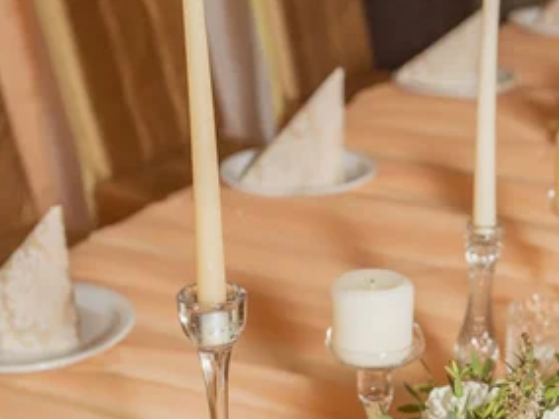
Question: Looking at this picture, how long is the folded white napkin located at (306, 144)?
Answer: 0.2 m.

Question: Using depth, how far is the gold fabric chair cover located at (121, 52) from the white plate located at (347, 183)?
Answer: 0.7 m.

